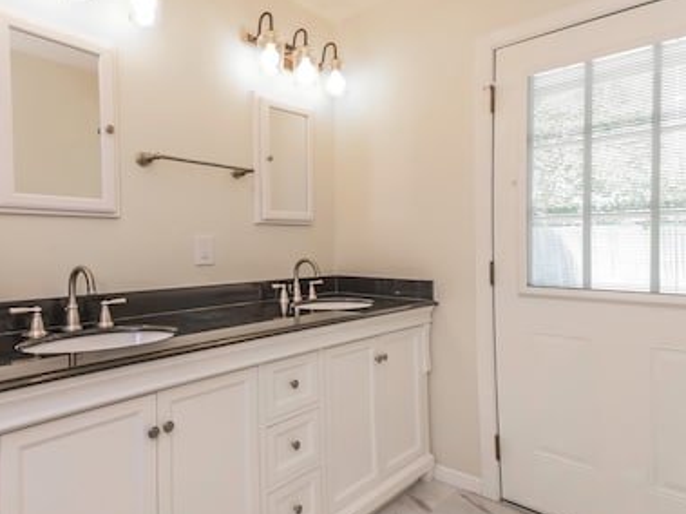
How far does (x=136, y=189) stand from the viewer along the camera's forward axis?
5.60 ft

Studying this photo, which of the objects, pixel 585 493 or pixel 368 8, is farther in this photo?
pixel 368 8

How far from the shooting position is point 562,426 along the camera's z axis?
6.20ft

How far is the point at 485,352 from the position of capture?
2.06m

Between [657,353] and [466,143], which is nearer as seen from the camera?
[657,353]

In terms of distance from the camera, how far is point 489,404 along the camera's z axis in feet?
6.76

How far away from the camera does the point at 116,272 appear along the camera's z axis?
165 cm

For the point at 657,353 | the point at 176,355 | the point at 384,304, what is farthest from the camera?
the point at 384,304

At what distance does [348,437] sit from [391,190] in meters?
1.12

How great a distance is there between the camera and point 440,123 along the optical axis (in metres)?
2.16

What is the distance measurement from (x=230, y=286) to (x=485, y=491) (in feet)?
4.39

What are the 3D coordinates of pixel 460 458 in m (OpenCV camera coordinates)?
(0.50, 0.87, 2.15)

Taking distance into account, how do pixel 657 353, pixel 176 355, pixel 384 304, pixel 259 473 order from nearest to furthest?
pixel 176 355, pixel 259 473, pixel 657 353, pixel 384 304

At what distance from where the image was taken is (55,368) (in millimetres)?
984

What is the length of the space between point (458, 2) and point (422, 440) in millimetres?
1865

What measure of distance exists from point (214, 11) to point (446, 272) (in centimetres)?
143

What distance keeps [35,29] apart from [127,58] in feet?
0.97

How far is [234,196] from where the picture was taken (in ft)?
6.72

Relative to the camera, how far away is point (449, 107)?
213 centimetres

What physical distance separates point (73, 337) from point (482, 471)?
5.43 feet

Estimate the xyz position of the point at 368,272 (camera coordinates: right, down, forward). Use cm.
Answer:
(12, 8, 244)

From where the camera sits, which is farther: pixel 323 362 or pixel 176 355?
pixel 323 362

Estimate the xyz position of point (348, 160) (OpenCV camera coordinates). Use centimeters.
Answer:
(2, -48, 250)
